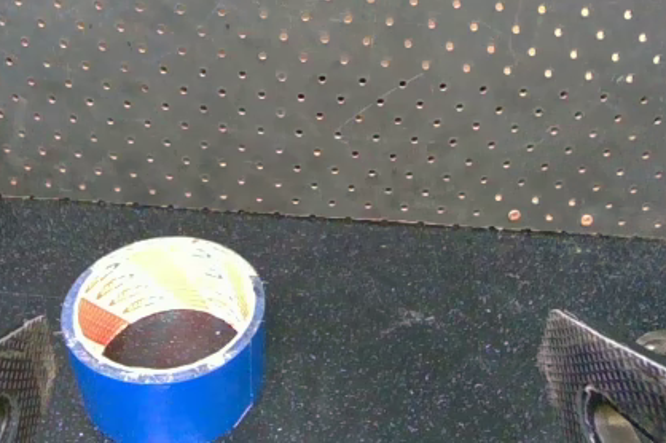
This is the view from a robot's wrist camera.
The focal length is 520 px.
To bring the tape roll within the gripper's grasp, should the gripper travel toward the camera image's right side?
no
To push the tape roll out of the shot without it ever being centred, should the camera turn right or left?
right
